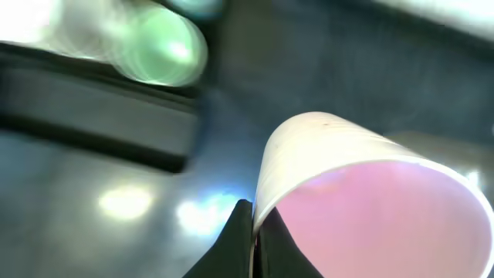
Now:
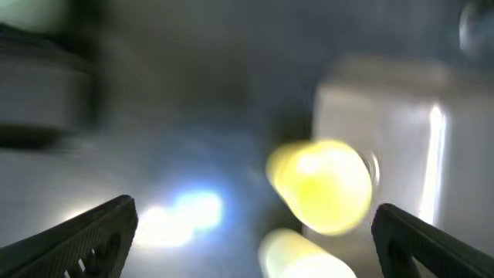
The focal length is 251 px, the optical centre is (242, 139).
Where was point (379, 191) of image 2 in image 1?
hidden
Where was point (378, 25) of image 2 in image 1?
[421, 115]
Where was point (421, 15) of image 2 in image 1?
[461, 111]
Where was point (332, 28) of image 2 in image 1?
[381, 114]
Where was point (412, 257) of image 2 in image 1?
on the gripper
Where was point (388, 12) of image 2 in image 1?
[431, 106]
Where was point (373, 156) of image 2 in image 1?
hidden
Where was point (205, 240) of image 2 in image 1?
hidden
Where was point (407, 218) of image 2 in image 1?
on the gripper
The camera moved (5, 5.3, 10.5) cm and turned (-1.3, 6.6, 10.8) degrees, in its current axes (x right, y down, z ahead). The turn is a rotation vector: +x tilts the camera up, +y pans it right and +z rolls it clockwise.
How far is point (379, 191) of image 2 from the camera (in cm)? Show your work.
In image 1: hidden, so can't triangulate
Estimated depth ≈ 33.5 cm
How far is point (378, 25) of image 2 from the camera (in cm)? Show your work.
In image 1: (421, 115)
Lens distortion: small
Corrected for the turn = (421, 115) rotated by (1.3, -6.6, -10.8) degrees = (374, 83)
Parallax in y = 83 - 25 = 58 px
Pixels from centre = 83 - 139 = -56 px
Depth = (focal length × move down - pixels from centre × move ahead) / parallax = (251 × 5.3 - (-56) × 10.5) / 58 = (1330.3 - (-588)) / 58 = 1918.3 / 58 = 33.1 cm
